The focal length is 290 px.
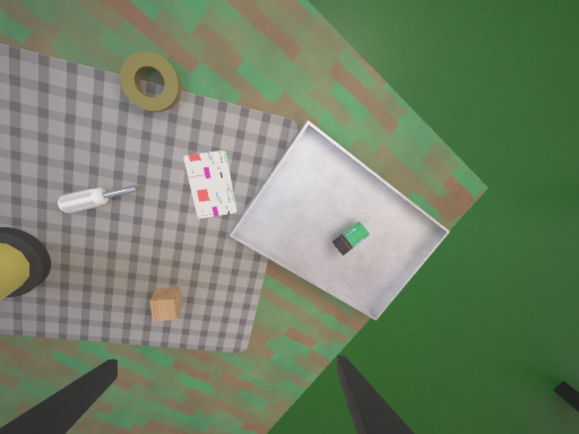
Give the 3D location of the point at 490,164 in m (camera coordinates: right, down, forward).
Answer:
(0.960, -0.251, 1.365)

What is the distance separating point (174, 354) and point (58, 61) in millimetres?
420

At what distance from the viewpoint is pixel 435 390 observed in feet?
5.783

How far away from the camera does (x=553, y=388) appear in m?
1.929

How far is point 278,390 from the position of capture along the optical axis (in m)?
0.505

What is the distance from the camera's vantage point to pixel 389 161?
16.22 inches

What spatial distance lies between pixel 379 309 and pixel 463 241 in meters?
1.250

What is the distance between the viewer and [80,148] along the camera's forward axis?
347 mm

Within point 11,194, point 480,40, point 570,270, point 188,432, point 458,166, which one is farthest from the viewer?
point 570,270

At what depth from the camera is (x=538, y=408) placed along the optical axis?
1.970 metres

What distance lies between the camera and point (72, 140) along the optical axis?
0.343m

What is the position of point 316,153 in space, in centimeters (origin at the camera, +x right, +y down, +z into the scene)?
(3.6, -8.7, 38.9)

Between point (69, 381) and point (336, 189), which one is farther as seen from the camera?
point (69, 381)

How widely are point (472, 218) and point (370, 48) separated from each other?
0.956m

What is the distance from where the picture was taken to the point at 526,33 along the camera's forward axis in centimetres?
121.0

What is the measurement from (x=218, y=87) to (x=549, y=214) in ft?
6.100

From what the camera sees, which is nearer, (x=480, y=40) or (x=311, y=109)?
(x=311, y=109)
